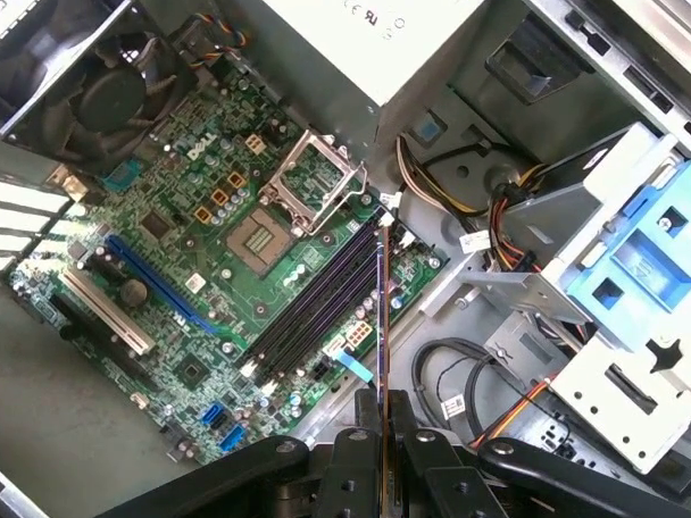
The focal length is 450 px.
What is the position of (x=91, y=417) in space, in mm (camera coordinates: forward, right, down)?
(304, -173, 108)

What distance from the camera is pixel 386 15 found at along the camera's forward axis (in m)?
0.209

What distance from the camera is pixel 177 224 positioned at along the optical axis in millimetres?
342

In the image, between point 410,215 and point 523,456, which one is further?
point 410,215

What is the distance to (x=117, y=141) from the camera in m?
0.282

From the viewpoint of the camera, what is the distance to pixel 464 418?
1.144ft

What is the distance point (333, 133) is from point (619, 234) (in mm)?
195

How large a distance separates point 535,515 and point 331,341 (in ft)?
0.834

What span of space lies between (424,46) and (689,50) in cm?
11.4

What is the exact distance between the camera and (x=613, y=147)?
8.21 inches

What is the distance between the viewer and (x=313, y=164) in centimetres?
34.9

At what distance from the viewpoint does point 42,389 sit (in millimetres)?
291

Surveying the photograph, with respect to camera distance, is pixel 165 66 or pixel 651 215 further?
pixel 165 66

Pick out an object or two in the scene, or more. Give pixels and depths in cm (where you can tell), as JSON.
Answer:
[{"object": "open CPU socket", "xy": [259, 231], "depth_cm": 34.7}, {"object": "ram", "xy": [382, 317]}]

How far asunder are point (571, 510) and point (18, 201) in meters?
0.354

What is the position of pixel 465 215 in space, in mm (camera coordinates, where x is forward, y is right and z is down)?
(347, 93, -34)

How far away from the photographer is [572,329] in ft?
0.869

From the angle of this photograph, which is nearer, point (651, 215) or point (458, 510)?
point (458, 510)
